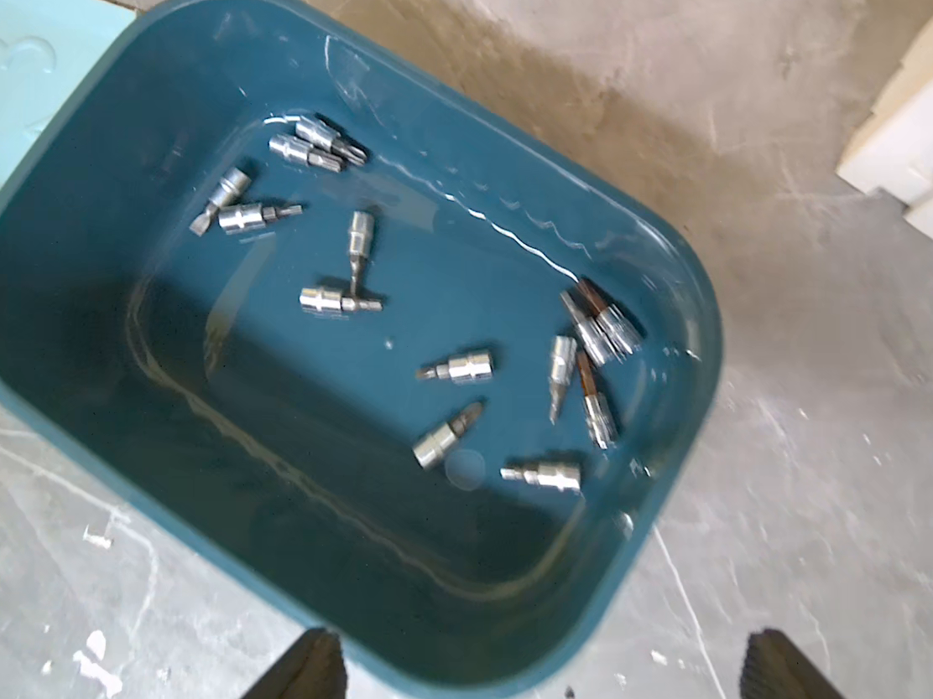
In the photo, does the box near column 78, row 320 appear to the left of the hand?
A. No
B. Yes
B. Yes
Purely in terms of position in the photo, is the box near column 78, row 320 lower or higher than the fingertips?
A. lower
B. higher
B. higher
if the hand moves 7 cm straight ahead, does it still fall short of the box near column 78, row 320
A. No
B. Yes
B. Yes
